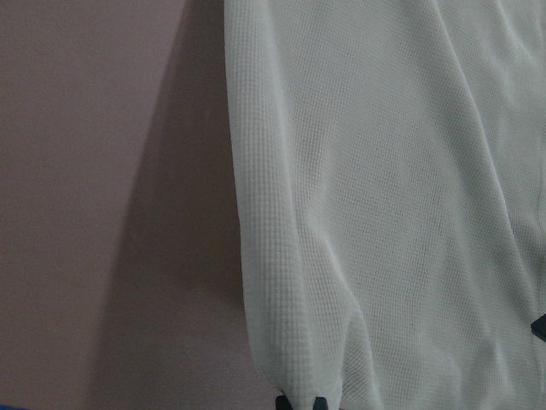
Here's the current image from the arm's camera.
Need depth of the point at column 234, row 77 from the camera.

~18.6 cm.

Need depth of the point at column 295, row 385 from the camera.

~14.3 cm.

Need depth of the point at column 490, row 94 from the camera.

~31.3 cm.

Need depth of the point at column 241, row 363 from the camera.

~21.5 cm.

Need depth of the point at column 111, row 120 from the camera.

~19.7 cm.

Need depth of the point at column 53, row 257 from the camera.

~18.3 cm.

